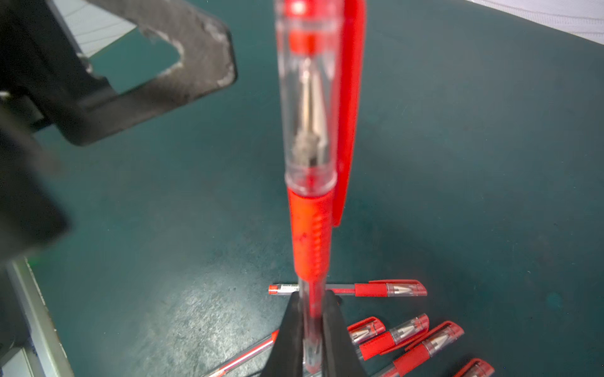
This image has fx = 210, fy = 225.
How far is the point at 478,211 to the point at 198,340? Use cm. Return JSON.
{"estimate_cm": 31.4}
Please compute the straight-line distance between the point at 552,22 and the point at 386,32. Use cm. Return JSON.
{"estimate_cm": 25.7}
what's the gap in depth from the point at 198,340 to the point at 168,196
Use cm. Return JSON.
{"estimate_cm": 6.5}
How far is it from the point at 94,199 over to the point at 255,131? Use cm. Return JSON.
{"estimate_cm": 22.2}
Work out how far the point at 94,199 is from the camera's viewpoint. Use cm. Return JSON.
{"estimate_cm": 27.3}
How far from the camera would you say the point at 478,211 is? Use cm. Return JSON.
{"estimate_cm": 23.4}
